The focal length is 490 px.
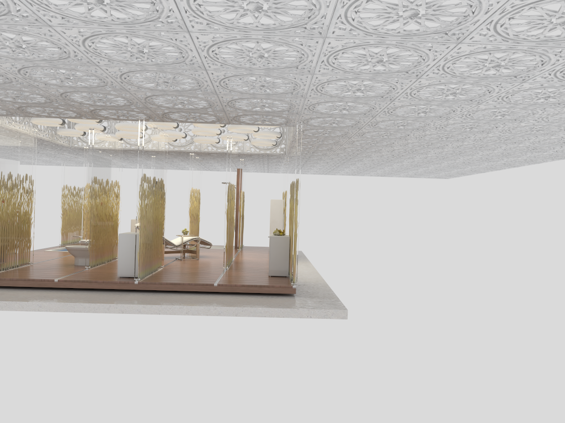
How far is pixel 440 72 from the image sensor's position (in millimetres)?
5432

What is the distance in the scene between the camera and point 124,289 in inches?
310

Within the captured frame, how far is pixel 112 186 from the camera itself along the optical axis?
10.2m

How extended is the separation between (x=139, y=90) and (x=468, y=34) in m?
4.36

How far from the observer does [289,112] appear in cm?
795

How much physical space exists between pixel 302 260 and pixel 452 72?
8.62m

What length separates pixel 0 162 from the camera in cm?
818

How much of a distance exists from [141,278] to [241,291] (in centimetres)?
164

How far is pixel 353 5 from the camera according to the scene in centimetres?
373

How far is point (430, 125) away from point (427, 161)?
6227 millimetres

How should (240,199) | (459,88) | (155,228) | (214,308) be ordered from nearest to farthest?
(459,88)
(214,308)
(155,228)
(240,199)

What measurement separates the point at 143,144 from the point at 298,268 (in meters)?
5.17

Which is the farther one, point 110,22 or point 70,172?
point 70,172

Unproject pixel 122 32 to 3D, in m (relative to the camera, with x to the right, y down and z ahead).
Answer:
(-1.47, -1.64, 4.49)

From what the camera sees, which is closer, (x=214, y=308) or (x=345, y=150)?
(x=214, y=308)

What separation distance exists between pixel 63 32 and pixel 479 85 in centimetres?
462

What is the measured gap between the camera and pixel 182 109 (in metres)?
7.99

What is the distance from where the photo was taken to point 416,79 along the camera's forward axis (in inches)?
226

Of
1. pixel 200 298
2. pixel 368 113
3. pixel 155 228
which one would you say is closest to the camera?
pixel 200 298

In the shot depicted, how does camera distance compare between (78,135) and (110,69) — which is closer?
(110,69)

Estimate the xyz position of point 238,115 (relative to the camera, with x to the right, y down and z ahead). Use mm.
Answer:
(-745, -1636, 8316)

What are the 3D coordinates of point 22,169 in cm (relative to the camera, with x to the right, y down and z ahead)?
(-474, -76, 894)

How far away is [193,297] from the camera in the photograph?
745 centimetres
